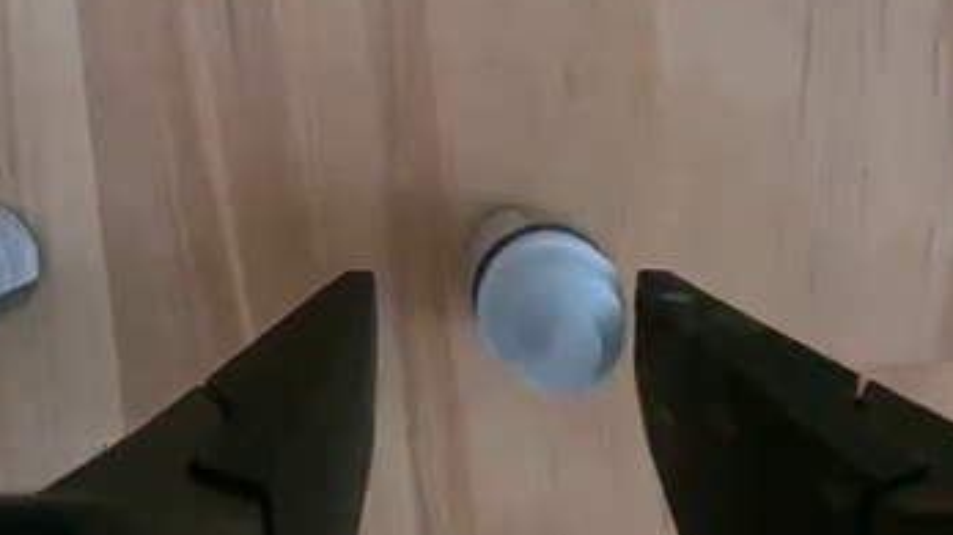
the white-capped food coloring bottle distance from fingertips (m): 0.01
